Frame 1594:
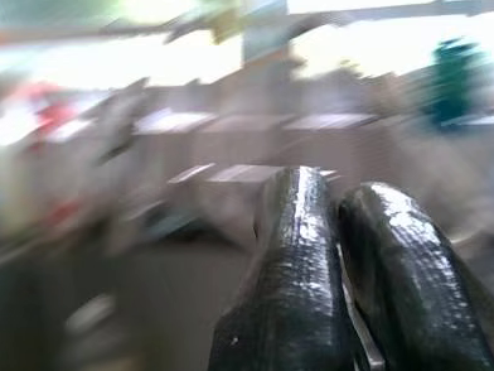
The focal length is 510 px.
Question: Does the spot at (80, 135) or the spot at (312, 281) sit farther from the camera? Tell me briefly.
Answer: My answer is the spot at (80, 135).

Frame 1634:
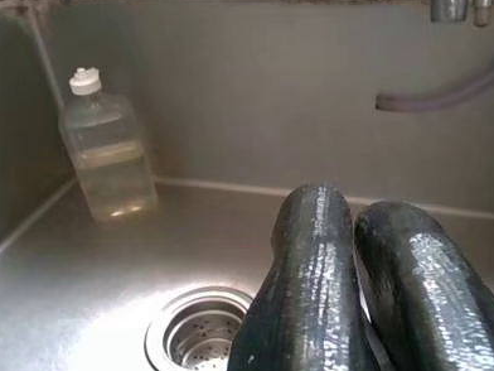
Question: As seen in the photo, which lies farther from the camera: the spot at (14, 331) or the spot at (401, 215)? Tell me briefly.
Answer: The farther one is the spot at (14, 331).

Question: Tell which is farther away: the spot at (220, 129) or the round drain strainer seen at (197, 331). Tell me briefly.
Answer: The spot at (220, 129) is deeper.

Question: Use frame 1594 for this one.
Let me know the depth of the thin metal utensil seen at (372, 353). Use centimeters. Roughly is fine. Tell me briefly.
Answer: 7 cm, roughly.

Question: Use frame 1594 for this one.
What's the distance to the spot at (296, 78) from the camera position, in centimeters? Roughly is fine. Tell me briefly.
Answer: Somewhere near 63 cm.

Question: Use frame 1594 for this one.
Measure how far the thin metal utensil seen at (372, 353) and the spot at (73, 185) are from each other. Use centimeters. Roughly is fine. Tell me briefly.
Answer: Around 65 cm, point to point.

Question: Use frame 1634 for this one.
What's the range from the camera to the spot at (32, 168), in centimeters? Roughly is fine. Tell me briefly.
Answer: It's 60 cm away.

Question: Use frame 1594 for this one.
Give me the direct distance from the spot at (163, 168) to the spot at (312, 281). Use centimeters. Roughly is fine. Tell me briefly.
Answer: approx 64 cm

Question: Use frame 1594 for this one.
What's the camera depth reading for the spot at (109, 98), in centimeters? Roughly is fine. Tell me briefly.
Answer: It's about 73 cm away.

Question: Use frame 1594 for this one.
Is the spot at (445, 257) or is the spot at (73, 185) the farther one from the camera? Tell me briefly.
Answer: The farther one is the spot at (73, 185).

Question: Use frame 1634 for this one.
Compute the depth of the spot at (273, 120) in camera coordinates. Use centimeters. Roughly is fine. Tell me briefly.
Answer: Its depth is about 55 cm.

